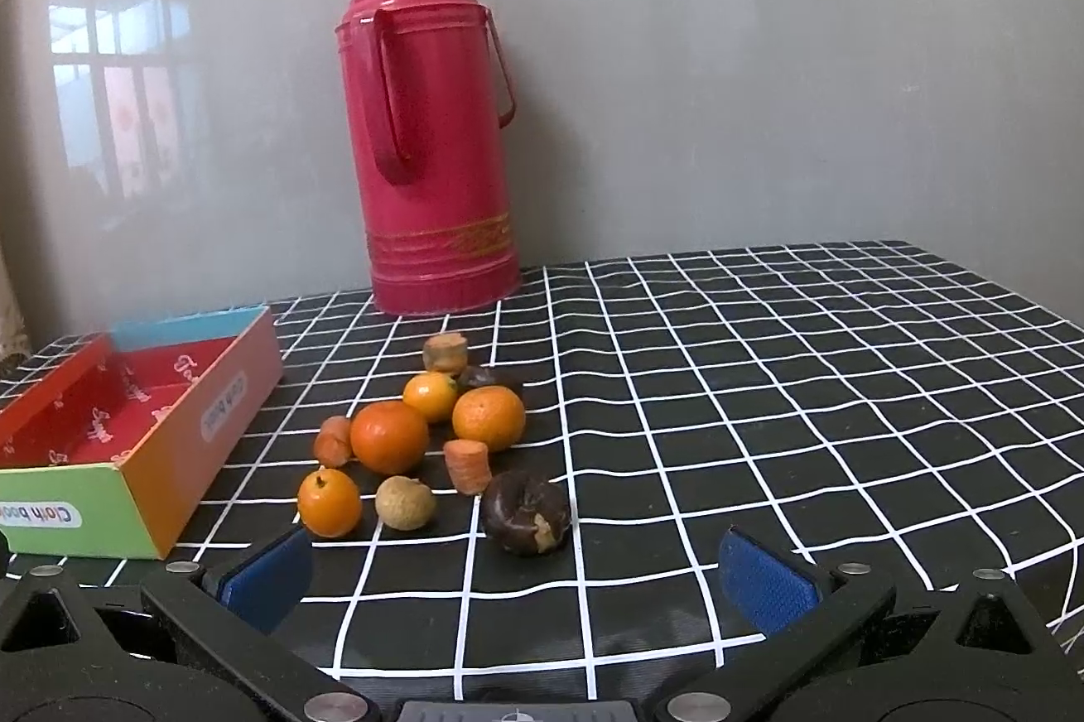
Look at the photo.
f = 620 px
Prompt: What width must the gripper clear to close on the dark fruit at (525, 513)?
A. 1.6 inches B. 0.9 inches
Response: A. 1.6 inches

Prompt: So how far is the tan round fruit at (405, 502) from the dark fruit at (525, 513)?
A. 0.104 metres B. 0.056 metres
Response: B. 0.056 metres

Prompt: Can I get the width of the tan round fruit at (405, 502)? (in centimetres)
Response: 2.9 centimetres

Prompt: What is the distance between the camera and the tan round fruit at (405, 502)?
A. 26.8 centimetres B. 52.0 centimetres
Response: A. 26.8 centimetres

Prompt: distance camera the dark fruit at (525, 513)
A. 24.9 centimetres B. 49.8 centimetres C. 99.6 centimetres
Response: A. 24.9 centimetres

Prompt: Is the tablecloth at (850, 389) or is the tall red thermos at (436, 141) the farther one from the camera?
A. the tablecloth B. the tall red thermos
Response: B. the tall red thermos

